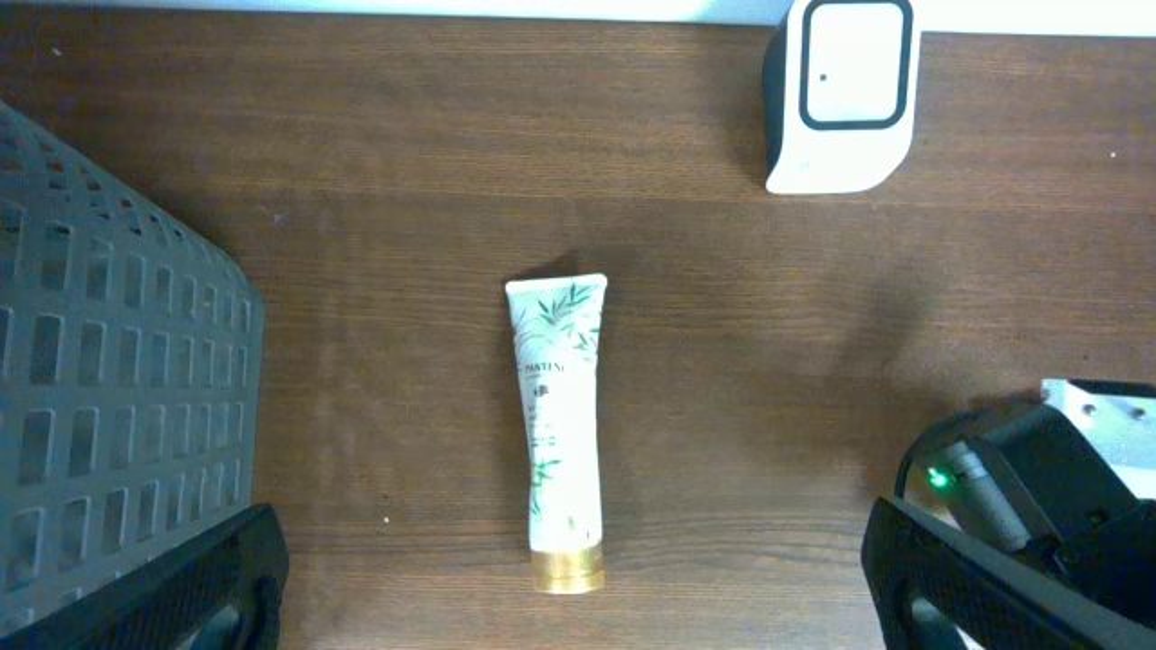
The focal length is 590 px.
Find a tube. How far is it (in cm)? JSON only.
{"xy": [555, 306], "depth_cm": 41.2}
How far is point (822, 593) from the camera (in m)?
0.420
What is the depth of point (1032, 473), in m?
0.256
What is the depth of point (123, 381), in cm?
27.2
